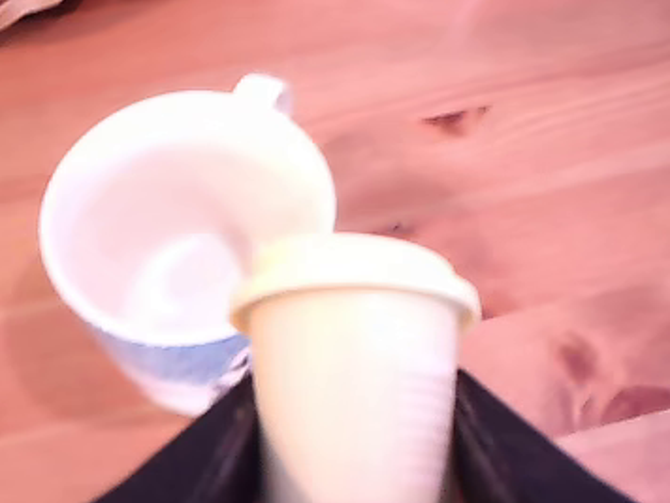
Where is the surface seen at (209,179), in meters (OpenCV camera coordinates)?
(-0.043, -0.024, 0.289)

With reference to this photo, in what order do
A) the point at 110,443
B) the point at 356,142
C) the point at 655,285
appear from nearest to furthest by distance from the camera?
1. the point at 110,443
2. the point at 655,285
3. the point at 356,142

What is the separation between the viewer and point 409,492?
108 millimetres

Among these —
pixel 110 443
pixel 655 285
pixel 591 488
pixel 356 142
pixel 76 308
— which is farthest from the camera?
pixel 356 142

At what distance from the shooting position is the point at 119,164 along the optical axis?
0.263m

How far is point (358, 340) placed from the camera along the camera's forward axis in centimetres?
10.8

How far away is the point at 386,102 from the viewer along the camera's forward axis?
0.361 meters

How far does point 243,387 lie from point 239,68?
0.263 m

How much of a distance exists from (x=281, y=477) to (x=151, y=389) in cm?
17.4

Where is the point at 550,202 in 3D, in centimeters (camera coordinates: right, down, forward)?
(8.5, -2.0, 34.0)

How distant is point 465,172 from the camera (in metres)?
0.346

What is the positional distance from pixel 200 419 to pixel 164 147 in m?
0.167

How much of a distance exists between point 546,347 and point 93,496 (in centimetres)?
16.4

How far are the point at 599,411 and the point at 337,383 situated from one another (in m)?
0.217

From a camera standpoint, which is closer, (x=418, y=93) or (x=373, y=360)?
(x=373, y=360)

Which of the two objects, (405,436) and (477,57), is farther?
(477,57)

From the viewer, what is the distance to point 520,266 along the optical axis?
0.327 meters

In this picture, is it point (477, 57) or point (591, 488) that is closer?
point (591, 488)

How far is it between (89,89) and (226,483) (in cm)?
28.9

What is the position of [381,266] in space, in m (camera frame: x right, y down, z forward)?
(0.006, 0.002, 0.109)

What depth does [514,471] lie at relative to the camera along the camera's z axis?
99 mm

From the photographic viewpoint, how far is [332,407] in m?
0.107

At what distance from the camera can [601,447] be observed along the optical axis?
0.971 feet
